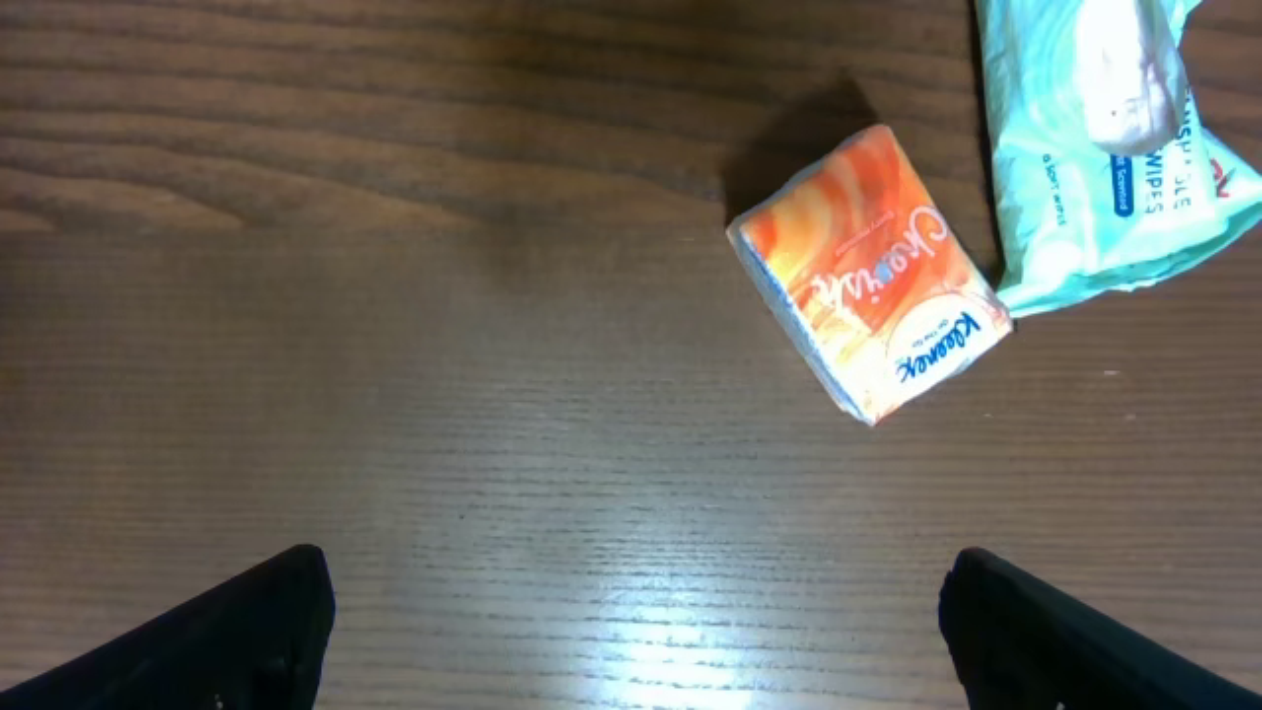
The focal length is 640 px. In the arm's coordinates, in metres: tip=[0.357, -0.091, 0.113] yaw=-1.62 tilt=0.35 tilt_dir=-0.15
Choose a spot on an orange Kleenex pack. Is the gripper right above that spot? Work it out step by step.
Orange Kleenex pack: pixel (892, 314)
Where the gripper would land: (619, 418)
Error right in the image ~ 0.076 m
Error up in the image ~ 0.038 m
Image right, in the arm's axes = (cos(yaw), sin(yaw)) = (cos(-1.62), sin(-1.62)) = (-0.049, -0.999)
Image up, in the arm's axes = (-sin(yaw), cos(yaw)) = (0.999, -0.049)
Move = error right * image right + error up * image up = 0.076 * (-0.049, -0.999) + 0.038 * (0.999, -0.049) = (0.034, -0.078) m
New position = tip + move = (0.357, -0.091) + (0.034, -0.078) = (0.391, -0.169) m
Length of the move = sqrt(0.034**2 + (-0.078)**2) = 0.085 m
Lined up (within 0.02 m)? 0.085 >= 0.02, so no
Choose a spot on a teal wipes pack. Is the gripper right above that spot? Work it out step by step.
Teal wipes pack: pixel (1115, 219)
Where the gripper would land: (619, 418)
Error right in the image ~ 0.139 m
Error up in the image ~ 0.066 m
Image right, in the arm's axes = (cos(yaw), sin(yaw)) = (cos(-1.62), sin(-1.62)) = (-0.049, -0.999)
Image up, in the arm's axes = (-sin(yaw), cos(yaw)) = (0.999, -0.049)
Move = error right * image right + error up * image up = 0.139 * (-0.049, -0.999) + 0.066 * (0.999, -0.049) = (0.059, -0.142) m
New position = tip + move = (0.357, -0.091) + (0.059, -0.142) = (0.416, -0.233) m
Length of the move = sqrt(0.059**2 + (-0.142)**2) = 0.154 m
Lined up (within 0.02 m)? 0.154 >= 0.02, so no
